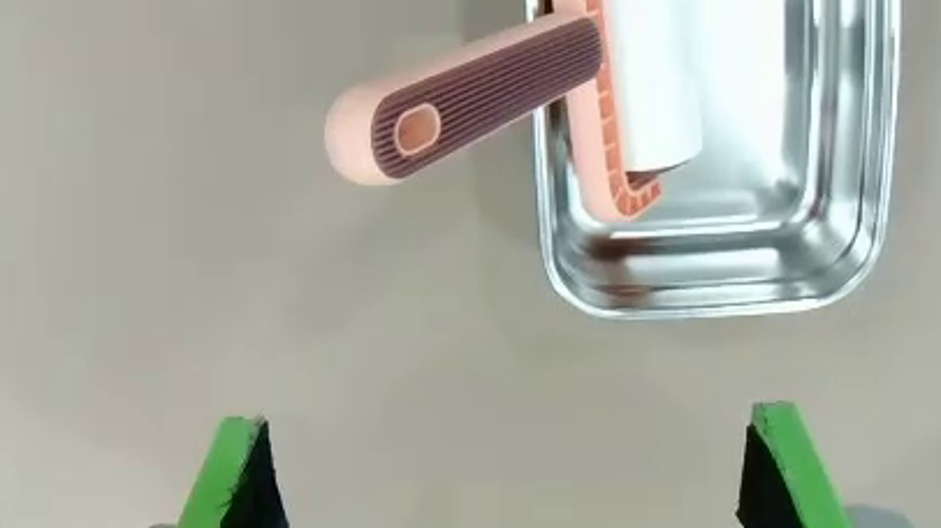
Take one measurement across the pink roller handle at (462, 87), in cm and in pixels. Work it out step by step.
Physical size ≈ 2.2 cm
Endpoints: (450, 56), (481, 138)
Apparent size = √((481 - 450)² + (138 - 56)²) = 88 px
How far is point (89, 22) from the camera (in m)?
0.326
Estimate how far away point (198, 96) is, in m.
0.336
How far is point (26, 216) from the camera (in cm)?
35.7
